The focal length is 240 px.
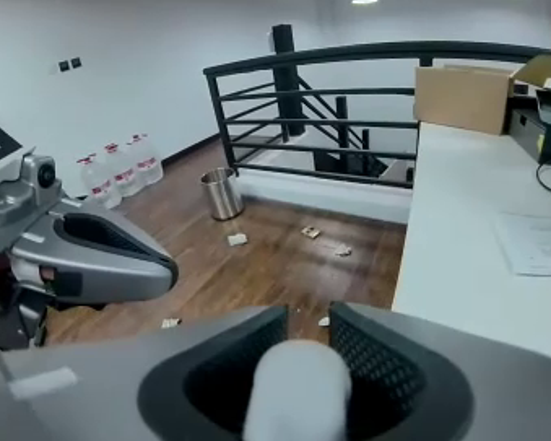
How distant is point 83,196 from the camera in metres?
2.117

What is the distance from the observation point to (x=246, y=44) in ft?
10.928

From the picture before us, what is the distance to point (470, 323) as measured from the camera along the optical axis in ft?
0.478

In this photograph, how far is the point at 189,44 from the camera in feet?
8.558

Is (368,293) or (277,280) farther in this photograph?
(277,280)

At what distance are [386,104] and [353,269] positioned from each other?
18.123 feet

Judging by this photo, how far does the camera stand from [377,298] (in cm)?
101.4

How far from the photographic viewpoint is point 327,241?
1378 millimetres

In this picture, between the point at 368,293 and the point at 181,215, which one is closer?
the point at 368,293

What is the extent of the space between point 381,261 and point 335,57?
107.9cm

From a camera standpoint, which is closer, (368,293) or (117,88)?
(368,293)

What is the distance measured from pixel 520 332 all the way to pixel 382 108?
20.805 ft

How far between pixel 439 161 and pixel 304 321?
863 millimetres

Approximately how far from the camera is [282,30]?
204.2 centimetres

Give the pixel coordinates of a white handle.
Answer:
(295, 422)

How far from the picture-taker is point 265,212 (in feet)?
5.688

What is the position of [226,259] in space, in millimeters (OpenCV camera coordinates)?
(-278, 223, 1415)

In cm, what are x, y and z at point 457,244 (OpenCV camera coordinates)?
(17.9, 3.0, 20.6)
